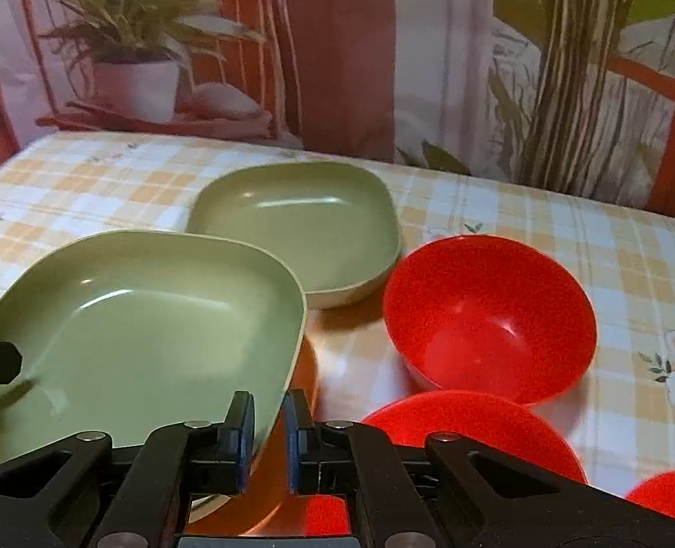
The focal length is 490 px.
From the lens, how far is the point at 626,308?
0.31 metres

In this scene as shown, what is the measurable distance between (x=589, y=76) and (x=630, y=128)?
6.6 cm

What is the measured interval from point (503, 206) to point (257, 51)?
313mm

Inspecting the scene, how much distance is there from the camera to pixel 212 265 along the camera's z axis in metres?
0.21

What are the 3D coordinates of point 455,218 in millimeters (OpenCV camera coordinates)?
(97, -45, 389)

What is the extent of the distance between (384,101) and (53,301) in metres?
0.41

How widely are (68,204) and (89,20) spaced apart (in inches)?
11.38

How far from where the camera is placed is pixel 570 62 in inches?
15.48

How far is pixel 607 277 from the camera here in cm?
33.6

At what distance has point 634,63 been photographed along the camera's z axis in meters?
0.36

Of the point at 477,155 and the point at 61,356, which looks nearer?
the point at 61,356

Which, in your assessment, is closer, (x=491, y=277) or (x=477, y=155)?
(x=491, y=277)

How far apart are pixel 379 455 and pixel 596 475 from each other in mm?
215

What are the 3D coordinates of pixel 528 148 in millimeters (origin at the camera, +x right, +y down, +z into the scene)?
(204, -130, 475)

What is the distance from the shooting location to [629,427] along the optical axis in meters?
0.25

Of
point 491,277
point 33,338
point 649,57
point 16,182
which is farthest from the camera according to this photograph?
point 16,182

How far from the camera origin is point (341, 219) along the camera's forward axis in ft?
1.23

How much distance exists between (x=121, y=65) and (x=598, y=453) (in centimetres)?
65.4

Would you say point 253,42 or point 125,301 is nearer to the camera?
point 125,301

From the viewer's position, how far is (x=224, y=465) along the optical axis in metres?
0.09

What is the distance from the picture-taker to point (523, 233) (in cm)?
37.5

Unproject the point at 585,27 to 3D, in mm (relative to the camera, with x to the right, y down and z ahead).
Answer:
(233, -222, 363)

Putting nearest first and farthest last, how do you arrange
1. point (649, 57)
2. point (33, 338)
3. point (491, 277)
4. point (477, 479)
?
point (477, 479)
point (33, 338)
point (491, 277)
point (649, 57)
